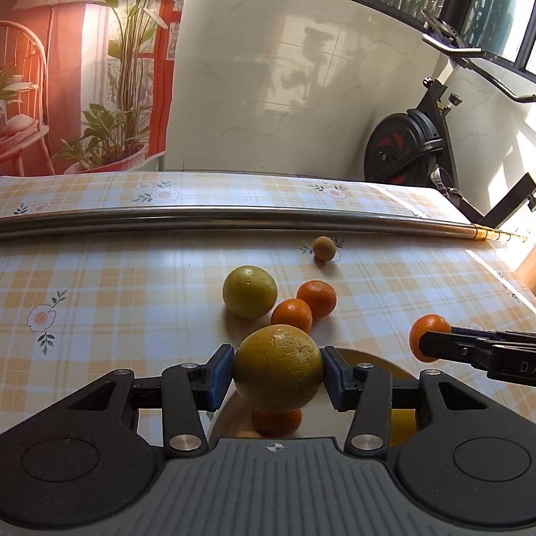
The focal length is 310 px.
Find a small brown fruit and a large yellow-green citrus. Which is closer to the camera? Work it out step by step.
Small brown fruit: at (324, 248), depth ~ 34.4 cm
Large yellow-green citrus: at (278, 363), depth ~ 12.0 cm
Depths: 12.0 < 34.4
Answer: large yellow-green citrus
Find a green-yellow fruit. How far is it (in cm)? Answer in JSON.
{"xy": [250, 292], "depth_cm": 25.1}
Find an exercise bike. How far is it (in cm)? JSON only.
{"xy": [410, 144], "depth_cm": 111.8}
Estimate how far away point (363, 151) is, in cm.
152.8
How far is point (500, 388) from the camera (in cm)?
27.0
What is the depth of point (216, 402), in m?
0.10
